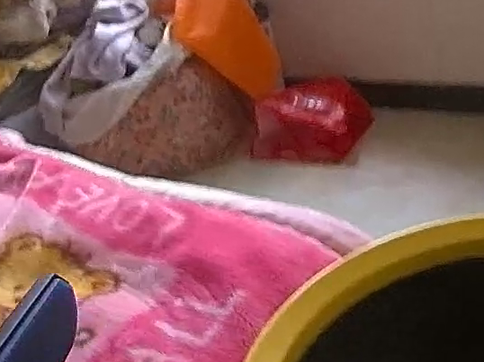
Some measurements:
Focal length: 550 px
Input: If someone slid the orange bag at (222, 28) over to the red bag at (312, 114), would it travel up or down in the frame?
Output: Down.
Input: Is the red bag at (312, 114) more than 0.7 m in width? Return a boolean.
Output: False
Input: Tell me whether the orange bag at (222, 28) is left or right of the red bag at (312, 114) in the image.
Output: Left.
